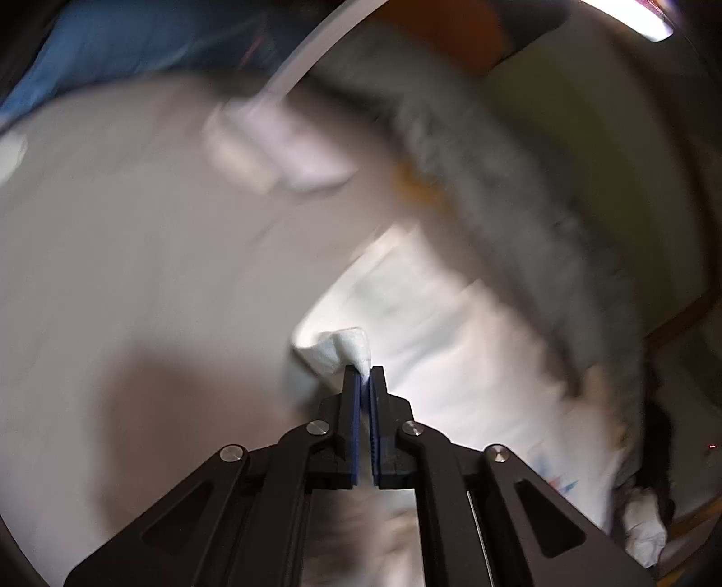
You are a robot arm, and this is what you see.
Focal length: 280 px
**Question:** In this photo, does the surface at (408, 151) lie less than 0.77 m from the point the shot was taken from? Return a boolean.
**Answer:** true

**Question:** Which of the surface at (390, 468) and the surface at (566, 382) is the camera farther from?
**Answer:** the surface at (566, 382)

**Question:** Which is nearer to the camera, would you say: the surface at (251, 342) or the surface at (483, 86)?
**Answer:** the surface at (251, 342)

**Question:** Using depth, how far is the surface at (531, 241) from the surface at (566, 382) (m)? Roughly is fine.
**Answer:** 0.30 m

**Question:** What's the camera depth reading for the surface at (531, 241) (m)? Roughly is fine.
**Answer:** 0.46 m

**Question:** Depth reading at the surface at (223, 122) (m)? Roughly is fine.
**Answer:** 0.17 m

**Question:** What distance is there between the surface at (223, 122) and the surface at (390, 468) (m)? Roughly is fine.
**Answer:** 0.25 m

